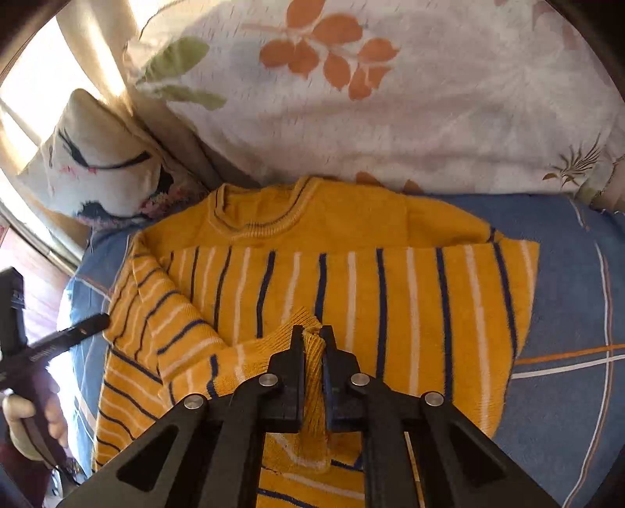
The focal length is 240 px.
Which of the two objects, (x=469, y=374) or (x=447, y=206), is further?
(x=447, y=206)

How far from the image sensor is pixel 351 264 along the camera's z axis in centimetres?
14.9

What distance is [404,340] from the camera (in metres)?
0.114

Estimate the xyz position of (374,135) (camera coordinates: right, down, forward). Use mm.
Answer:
(45, -90, 143)

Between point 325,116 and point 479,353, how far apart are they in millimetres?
166

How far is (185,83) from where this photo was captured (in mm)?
115

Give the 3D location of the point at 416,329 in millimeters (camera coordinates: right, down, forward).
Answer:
(57, 33, 115)

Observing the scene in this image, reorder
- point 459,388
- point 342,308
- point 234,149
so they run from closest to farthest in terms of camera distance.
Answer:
point 459,388, point 342,308, point 234,149

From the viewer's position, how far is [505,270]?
10.9cm

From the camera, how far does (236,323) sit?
6.04 inches

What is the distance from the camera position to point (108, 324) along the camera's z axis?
20.4 cm

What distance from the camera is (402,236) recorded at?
0.154m

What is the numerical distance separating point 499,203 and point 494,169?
0.038 m

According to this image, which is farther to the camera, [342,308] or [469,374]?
[342,308]

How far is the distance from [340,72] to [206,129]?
0.130 meters

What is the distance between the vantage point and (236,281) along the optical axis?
0.169 metres

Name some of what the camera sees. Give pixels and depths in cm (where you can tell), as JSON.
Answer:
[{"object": "blue plaid bedspread", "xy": [565, 324]}, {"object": "sleeve", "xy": [313, 374], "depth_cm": 9.5}, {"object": "small yellow sweater", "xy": [390, 309], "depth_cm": 12.5}]

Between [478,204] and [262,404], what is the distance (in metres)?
0.202
